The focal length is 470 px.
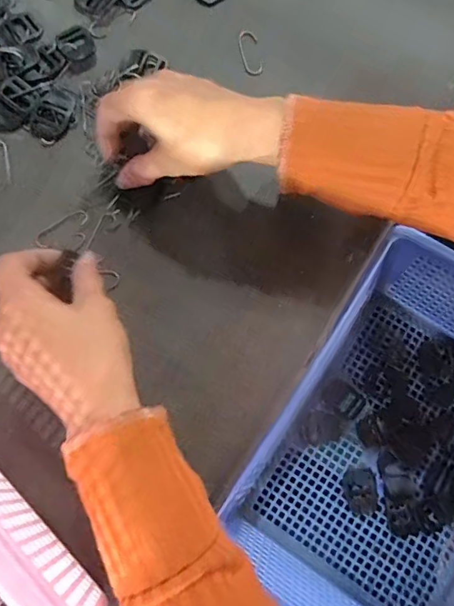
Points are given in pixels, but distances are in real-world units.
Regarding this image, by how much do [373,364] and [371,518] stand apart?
140 millimetres

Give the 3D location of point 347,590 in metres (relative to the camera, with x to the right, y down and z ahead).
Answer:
(0.106, 0.253, 0.411)

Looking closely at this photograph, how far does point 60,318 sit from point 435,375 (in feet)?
1.17

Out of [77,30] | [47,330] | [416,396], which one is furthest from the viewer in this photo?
[416,396]

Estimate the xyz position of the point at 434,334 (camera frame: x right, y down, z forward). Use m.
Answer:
(0.208, 0.031, 0.461)

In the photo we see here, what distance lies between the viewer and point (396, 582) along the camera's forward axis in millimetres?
408

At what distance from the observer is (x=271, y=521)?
427 millimetres

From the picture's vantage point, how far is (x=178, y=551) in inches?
9.50

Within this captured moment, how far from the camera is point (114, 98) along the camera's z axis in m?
0.32

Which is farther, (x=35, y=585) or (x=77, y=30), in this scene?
(x=77, y=30)

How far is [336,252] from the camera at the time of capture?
360mm

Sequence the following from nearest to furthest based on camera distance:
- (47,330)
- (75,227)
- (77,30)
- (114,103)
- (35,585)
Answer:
1. (35,585)
2. (47,330)
3. (114,103)
4. (75,227)
5. (77,30)

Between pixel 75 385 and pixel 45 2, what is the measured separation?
1.167 feet

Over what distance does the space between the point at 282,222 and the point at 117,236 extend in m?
0.13

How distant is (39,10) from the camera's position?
41.2cm

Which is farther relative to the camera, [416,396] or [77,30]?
[416,396]

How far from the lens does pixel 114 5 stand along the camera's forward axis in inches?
16.02

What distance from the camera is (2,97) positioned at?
0.38m

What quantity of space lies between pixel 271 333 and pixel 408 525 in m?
0.23

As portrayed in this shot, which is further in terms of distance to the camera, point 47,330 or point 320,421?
point 320,421

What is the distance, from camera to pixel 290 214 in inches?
14.35

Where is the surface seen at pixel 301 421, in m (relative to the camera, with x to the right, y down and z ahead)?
(0.071, 0.113, 0.444)

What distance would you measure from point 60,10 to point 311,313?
1.128 feet
